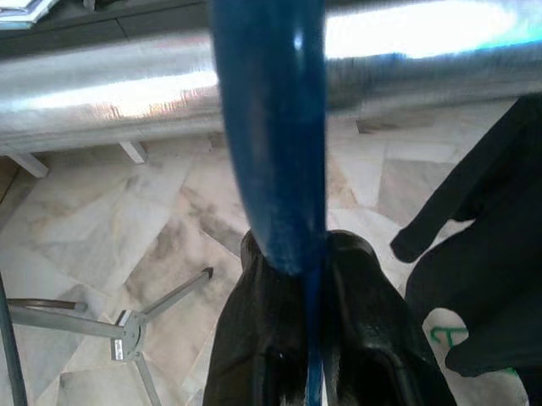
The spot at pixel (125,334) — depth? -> 602 millimetres
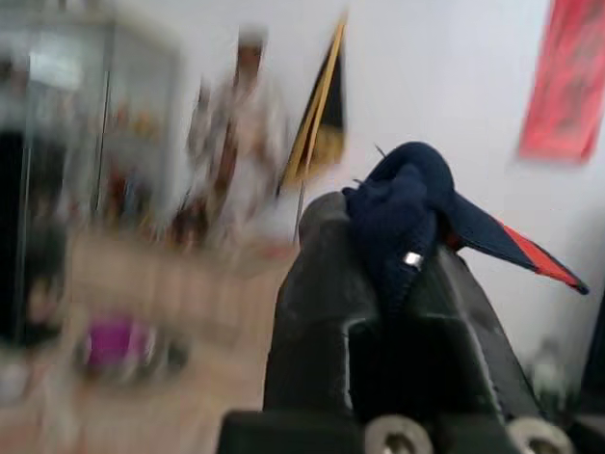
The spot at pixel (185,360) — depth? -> 836 millimetres
